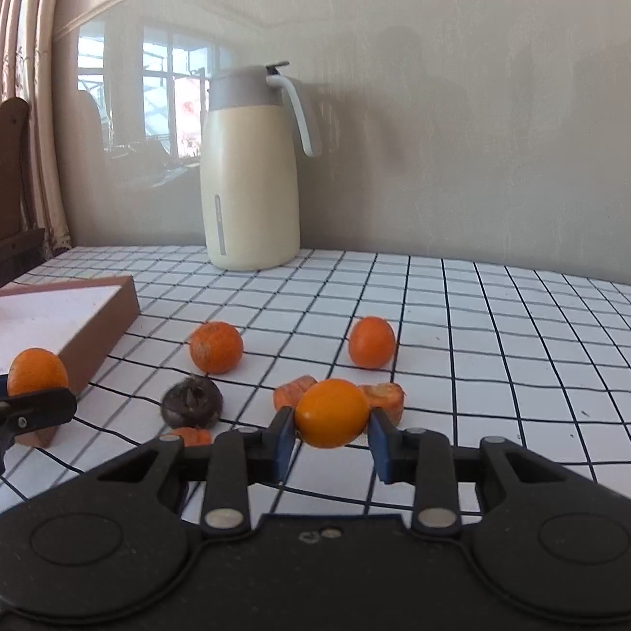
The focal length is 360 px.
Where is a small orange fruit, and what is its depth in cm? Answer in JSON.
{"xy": [331, 415], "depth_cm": 13.4}
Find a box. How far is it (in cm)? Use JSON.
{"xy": [45, 321], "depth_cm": 34.9}
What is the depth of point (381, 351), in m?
0.26
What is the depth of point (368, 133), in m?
0.47
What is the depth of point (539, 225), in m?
0.47
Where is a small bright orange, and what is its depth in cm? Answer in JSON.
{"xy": [371, 340], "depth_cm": 26.4}
